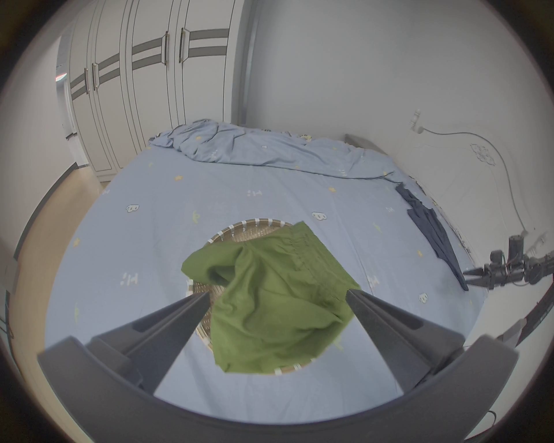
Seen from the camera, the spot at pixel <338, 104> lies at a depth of 124.5 centimetres.
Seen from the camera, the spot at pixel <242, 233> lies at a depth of 31.0 centimetres.
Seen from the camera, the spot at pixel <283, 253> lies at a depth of 27.3 centimetres.
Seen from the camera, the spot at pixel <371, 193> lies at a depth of 65.6 centimetres.
